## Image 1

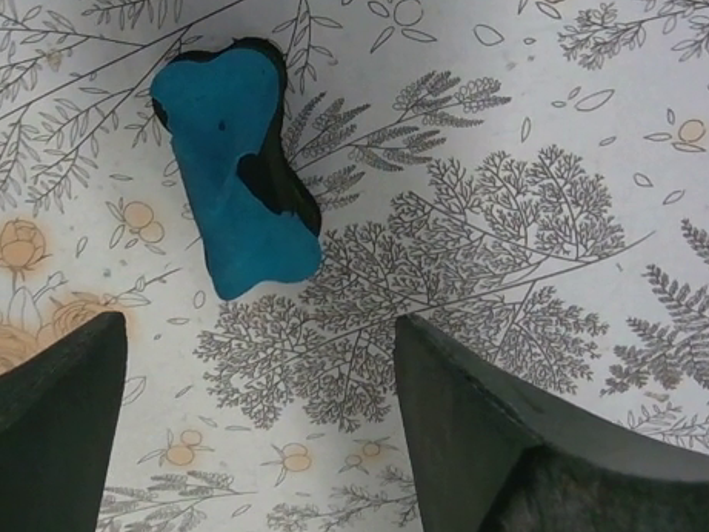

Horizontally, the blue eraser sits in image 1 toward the left.
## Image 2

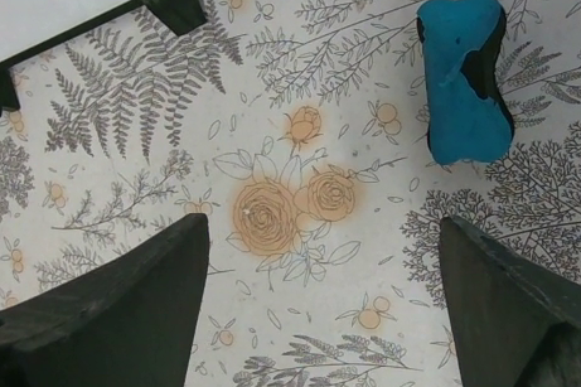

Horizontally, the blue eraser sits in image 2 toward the right.
